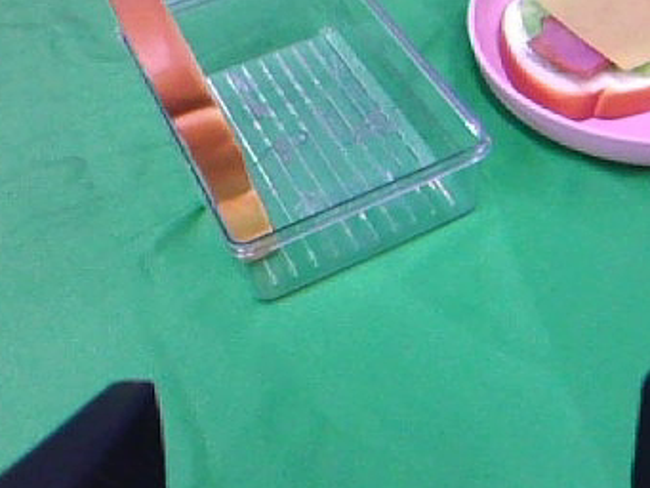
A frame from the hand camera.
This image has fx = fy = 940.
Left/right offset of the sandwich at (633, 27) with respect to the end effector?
5.3 inches right, more or less.
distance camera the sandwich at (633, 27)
Close to 20.1 inches.
